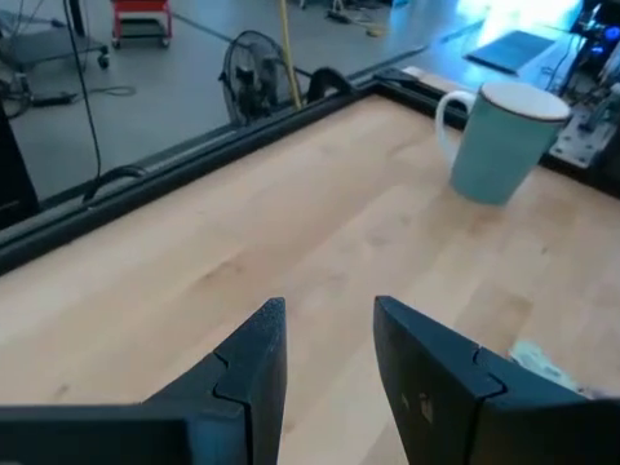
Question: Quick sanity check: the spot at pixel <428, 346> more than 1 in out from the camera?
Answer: yes

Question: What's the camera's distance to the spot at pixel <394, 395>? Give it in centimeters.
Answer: ~9.2 cm

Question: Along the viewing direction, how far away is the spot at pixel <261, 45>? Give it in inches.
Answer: ~67.0 in

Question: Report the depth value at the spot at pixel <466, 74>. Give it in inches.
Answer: ~136.9 in

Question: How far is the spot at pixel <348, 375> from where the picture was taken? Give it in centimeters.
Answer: ~31.2 cm

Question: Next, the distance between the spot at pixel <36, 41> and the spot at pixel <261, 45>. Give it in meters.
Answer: ~1.815 m

